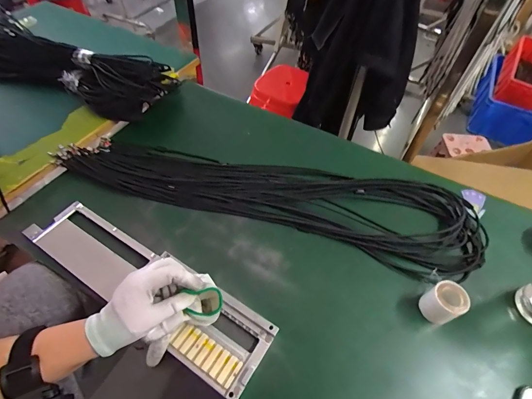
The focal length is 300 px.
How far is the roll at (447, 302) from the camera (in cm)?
42.0
